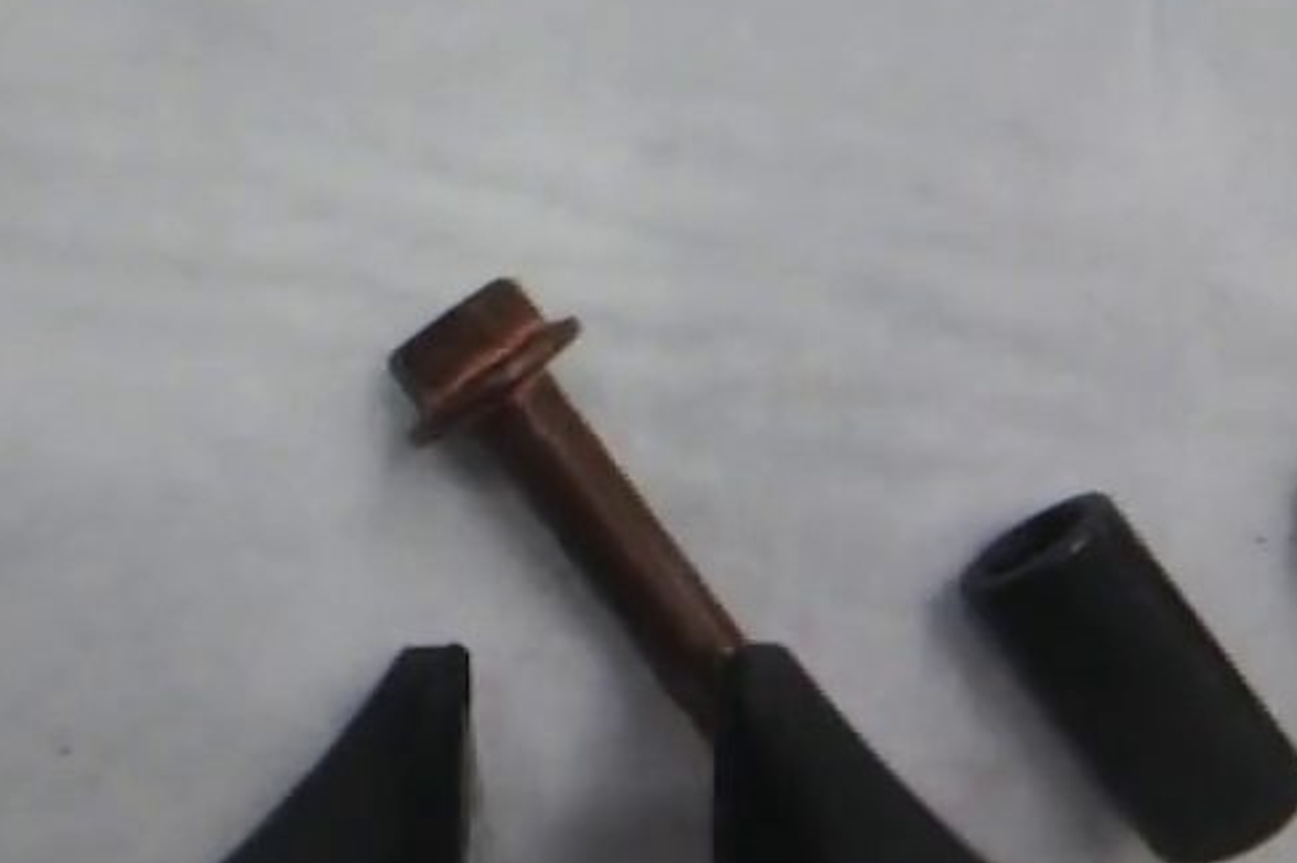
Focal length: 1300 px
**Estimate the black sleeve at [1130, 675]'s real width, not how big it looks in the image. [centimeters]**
About 1.8 cm.

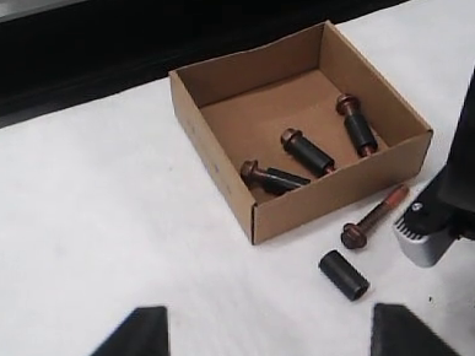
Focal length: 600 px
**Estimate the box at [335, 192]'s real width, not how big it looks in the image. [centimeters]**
About 15.8 cm.

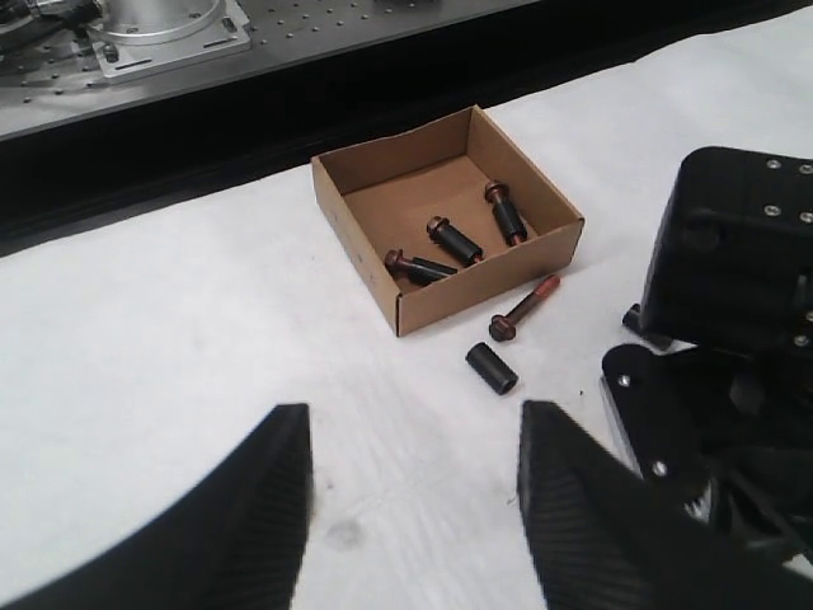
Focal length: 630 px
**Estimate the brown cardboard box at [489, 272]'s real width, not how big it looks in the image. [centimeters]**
About 15.8 cm.

